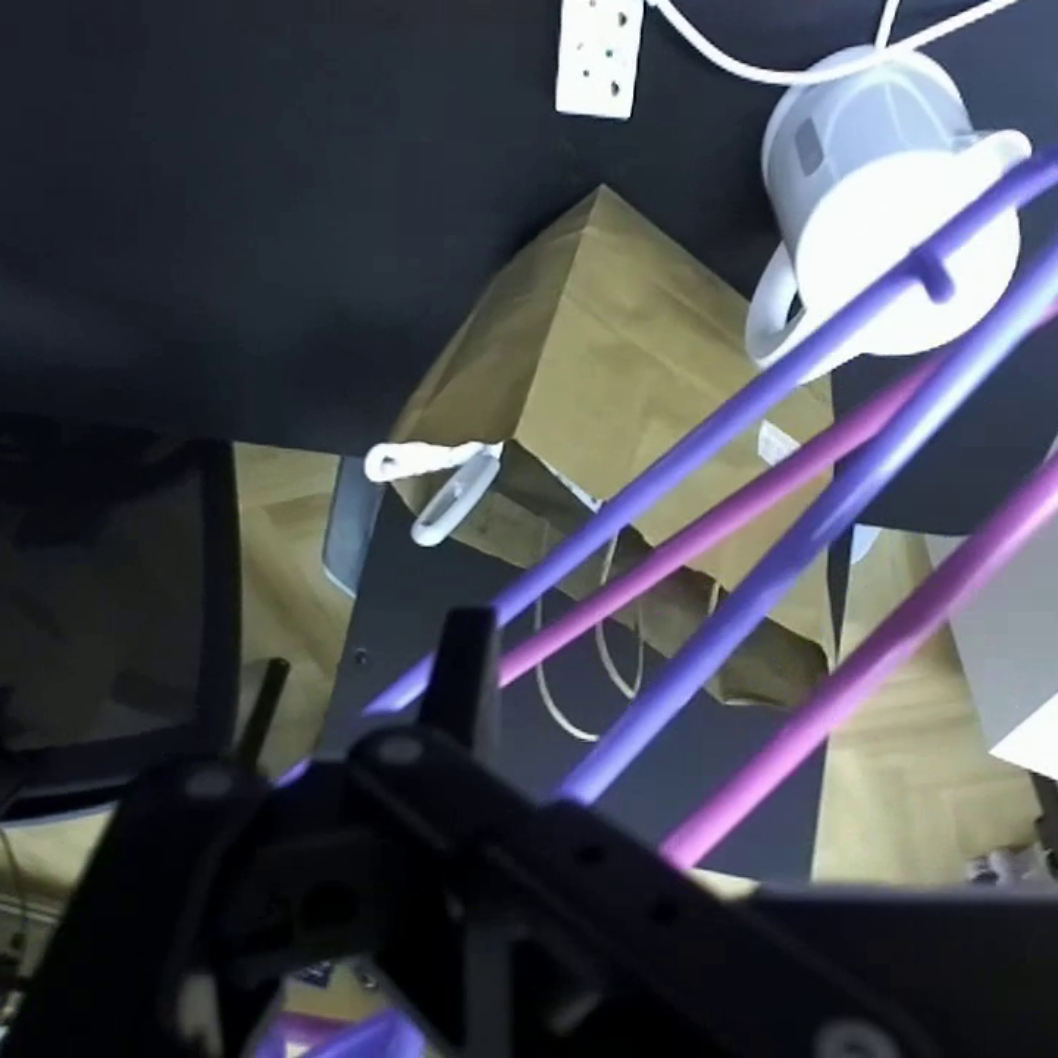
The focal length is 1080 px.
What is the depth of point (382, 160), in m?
0.764
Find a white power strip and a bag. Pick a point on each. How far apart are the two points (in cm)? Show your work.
White power strip: pixel (594, 68), depth ≈ 69.3 cm
Bag: pixel (594, 362), depth ≈ 64.8 cm
Gap across the image ≈ 19.6 cm
Depth gap = 69.3 − 64.8 = 4.5 cm
Straight-line distance = √(gap across the image² + depth gap²) = √(19.6² + 4.5²) = 20.1 cm
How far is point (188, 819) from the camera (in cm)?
10.2
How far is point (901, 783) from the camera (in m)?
2.359
